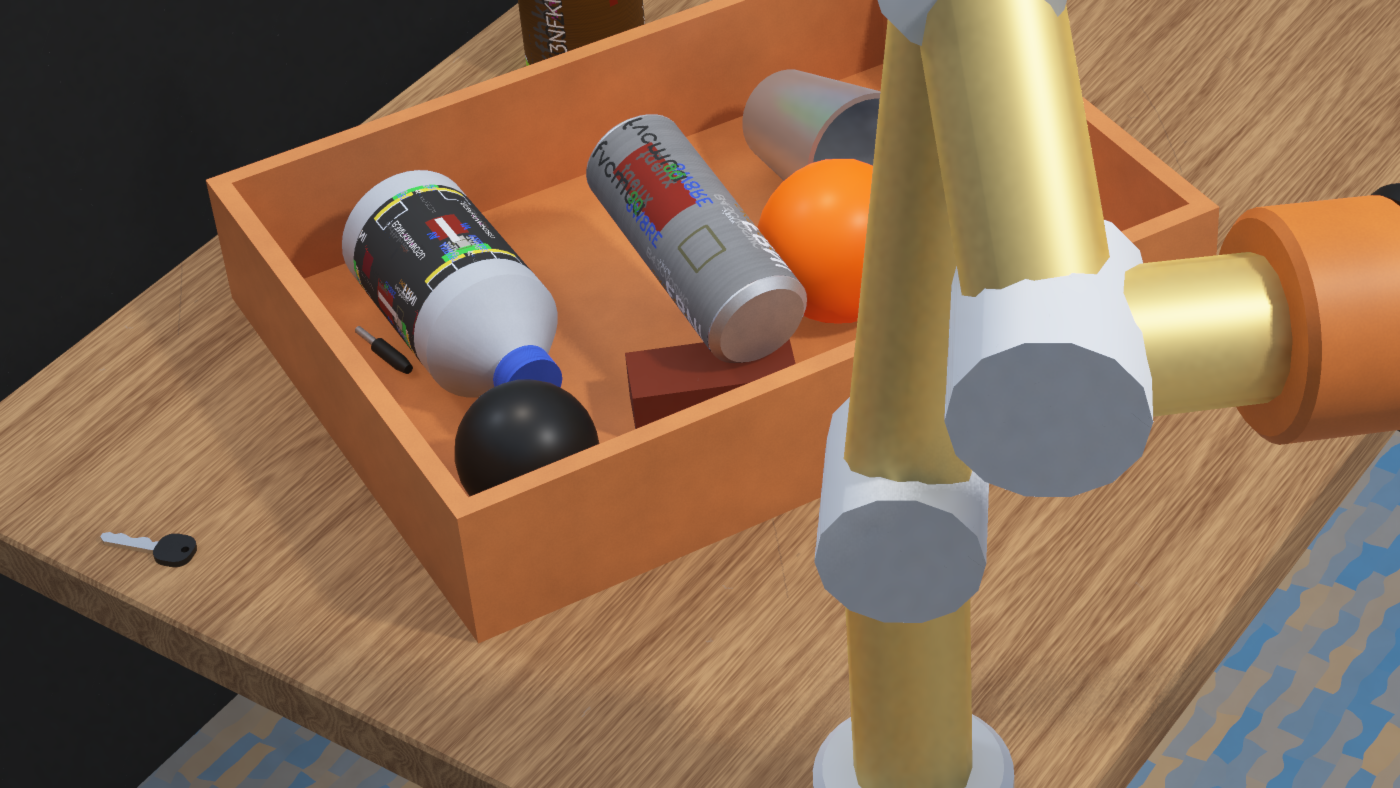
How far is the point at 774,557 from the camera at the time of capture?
50.74 inches

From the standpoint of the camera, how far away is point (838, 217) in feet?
4.451

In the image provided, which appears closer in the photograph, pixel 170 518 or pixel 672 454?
pixel 672 454

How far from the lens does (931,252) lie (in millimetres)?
942

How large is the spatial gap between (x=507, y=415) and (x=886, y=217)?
368 millimetres

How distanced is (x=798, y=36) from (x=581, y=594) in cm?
40.8

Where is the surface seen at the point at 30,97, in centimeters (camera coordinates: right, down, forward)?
(-44.1, -19.5, 186.6)

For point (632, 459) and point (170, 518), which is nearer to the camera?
point (632, 459)

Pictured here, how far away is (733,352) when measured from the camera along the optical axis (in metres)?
1.332

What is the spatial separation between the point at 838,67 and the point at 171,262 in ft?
2.158

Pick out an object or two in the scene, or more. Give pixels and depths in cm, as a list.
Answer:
- ball (519, 433): 127.0 cm
- plug (386, 351): 140.7 cm

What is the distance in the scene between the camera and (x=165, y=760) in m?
2.228

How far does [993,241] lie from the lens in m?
0.856

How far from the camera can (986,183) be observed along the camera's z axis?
85.7 cm

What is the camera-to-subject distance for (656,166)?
1363mm

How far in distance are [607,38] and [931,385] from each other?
22.12 inches

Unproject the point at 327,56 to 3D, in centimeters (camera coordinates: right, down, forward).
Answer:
(-27.7, -25.1, 210.8)

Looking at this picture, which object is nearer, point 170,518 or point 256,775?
point 170,518
